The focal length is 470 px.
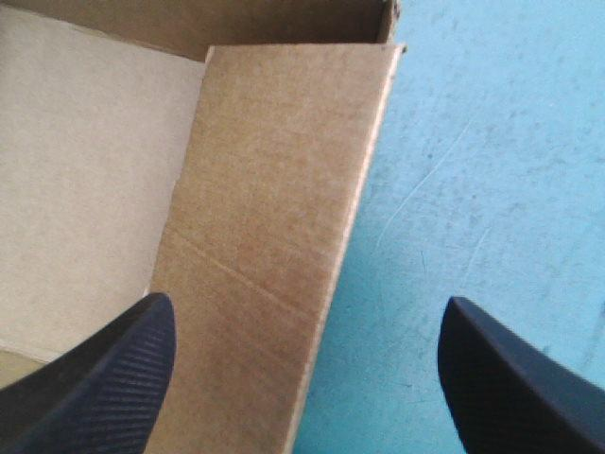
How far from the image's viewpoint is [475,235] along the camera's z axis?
9.80 inches

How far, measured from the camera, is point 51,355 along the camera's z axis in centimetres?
25.7

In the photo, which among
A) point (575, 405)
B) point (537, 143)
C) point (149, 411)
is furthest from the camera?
point (537, 143)

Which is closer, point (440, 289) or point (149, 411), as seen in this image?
point (149, 411)

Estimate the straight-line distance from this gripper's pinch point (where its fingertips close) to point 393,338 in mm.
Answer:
142

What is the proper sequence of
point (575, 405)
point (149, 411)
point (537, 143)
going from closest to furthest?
point (575, 405) < point (149, 411) < point (537, 143)

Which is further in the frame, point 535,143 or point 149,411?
point 535,143

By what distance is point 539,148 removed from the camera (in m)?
0.25

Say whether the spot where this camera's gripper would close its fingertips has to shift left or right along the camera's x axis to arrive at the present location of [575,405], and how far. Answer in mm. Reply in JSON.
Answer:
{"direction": "right", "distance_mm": 41}

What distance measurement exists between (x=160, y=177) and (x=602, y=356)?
25.2cm

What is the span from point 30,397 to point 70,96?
225mm

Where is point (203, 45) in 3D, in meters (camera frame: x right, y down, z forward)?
(-0.049, -0.080, 0.236)

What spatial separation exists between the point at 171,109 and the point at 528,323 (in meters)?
0.22

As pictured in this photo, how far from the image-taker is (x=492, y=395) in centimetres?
9.3

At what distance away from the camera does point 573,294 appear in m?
0.24

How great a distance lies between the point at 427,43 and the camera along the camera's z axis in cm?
25.1

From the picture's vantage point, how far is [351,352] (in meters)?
0.25

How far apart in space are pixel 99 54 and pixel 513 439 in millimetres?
262

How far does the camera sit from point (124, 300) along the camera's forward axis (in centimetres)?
25.6

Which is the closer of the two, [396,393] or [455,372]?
[455,372]

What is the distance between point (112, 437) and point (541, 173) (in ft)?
0.77

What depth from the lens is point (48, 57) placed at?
261mm

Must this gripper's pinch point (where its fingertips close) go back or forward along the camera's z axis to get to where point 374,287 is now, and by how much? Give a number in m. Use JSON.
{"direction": "forward", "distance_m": 0.129}

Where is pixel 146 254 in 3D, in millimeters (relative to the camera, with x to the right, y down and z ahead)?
(-84, 27, 256)

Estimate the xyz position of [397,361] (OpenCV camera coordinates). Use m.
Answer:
(0.051, 0.083, 0.250)

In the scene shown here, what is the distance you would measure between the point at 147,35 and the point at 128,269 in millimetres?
125

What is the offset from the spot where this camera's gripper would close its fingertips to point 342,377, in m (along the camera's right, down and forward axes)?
(0.021, 0.060, 0.129)
